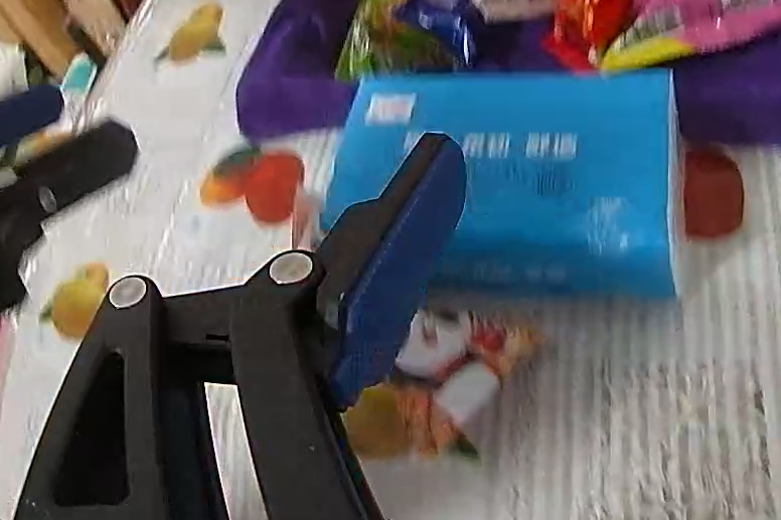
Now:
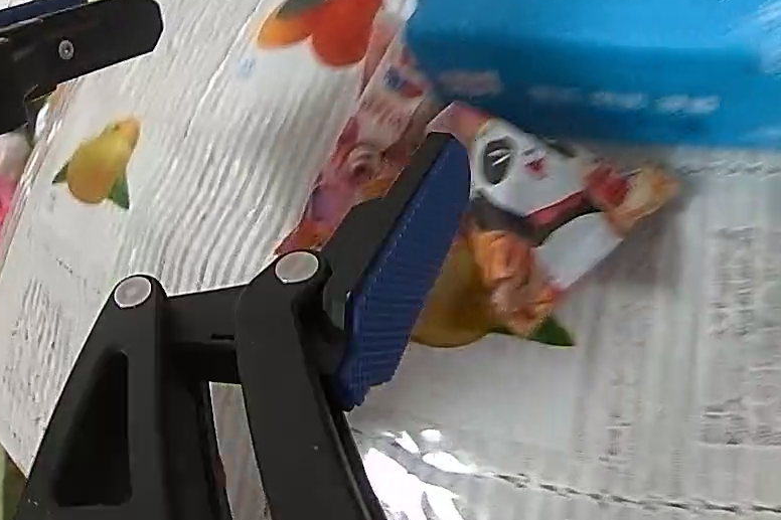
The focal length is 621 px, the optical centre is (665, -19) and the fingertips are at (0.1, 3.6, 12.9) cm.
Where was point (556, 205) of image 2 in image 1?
[447, 362]
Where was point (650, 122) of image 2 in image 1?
[521, 284]
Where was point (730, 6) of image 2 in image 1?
[568, 203]
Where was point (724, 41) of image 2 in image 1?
[566, 232]
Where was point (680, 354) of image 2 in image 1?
[559, 461]
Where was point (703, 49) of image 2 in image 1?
[549, 238]
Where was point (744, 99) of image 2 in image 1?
[588, 272]
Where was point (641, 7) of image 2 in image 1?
[499, 202]
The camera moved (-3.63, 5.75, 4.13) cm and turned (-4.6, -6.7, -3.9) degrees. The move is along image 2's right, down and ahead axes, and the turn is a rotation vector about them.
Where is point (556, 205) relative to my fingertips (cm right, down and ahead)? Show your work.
Same point in image 1: (447, 362)
Lens distortion: too large to triangulate
Estimated depth ≈ 16.8 cm
Right of the camera ≈ -3.1 cm
Down from the camera ≈ 6.4 cm
Offset = (right, down, depth) - fingertips = (-3.1, 6.4, 16.8) - (0.1, 3.6, 12.9) = (-3.2, 2.8, 3.9) cm
Between the fingers? no
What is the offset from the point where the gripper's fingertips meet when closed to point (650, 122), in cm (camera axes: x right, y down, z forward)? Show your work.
Same point in image 1: (521, 284)
Lens distortion: too large to triangulate
Estimated depth ≈ 21.4 cm
Right of the camera = (x - centre x) * depth / focal length = (650 - 665) * 21.4 / 621 = -0.5 cm
Down from the camera = (y - centre y) * depth / focal length = (122 - (-19)) * 21.4 / 621 = 4.9 cm
Offset = (right, down, depth) - fingertips = (-0.5, 4.9, 21.4) - (0.1, 3.6, 12.9) = (-0.6, 1.3, 8.5) cm
Between the fingers? no
